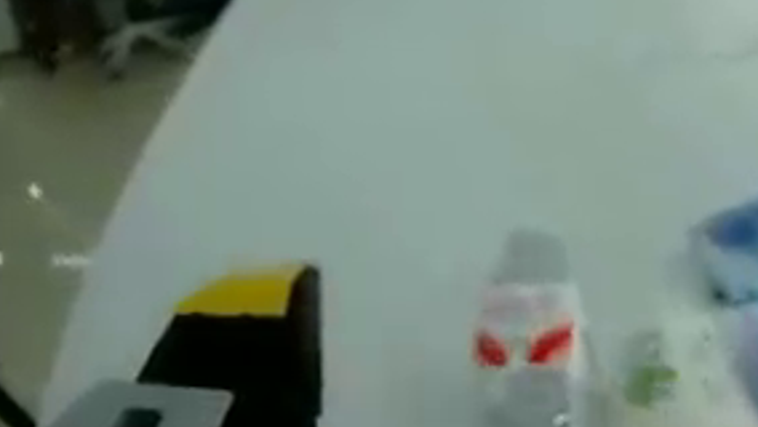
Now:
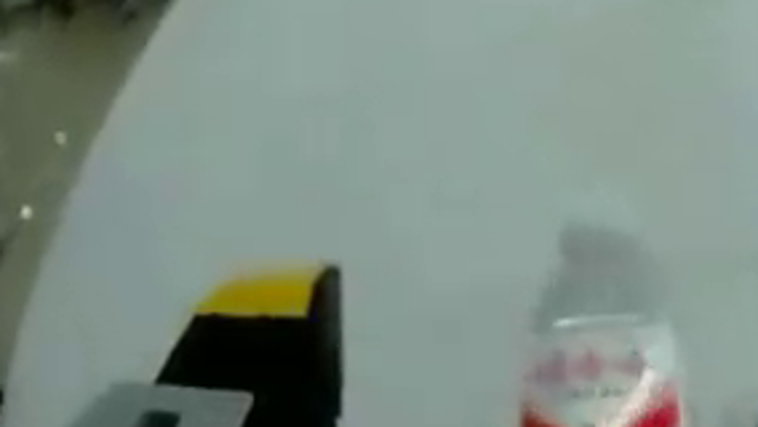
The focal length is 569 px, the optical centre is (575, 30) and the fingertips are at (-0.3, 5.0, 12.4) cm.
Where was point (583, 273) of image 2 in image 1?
[521, 257]
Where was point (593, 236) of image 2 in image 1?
[531, 236]
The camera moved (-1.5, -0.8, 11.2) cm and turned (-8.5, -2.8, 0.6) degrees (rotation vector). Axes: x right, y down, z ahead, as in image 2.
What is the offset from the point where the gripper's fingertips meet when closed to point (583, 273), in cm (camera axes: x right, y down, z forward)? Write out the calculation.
Match in image 1: (521, 257)
Lens distortion: large, but it has little effect on this depth
Corrected for the turn = (521, 257) rotated by (8.5, 2.8, -0.6) degrees = (553, 164)
Shift in y = 164 − 273 = -109 px
Pixels from centre = 164 − 30 = 134 px
Depth = (focal length × move down − pixels from centre × move ahead) ÷ shift = (569 × (-0.8) − 134 × 11.2) ÷ (-109) = (-455.2 − 1500.8) ÷ (-109) = -1956 ÷ (-109) = 17.9 cm
Right of the camera ≈ 0.2 cm
Down from the camera ≈ 8.2 cm
Offset = (right, down, depth) − fingertips = (0.2, 8.2, 17.9) − (-0.3, 5.0, 12.4) = (0.5, 3.2, 5.5) cm
Is that point where the fingertips would close? no
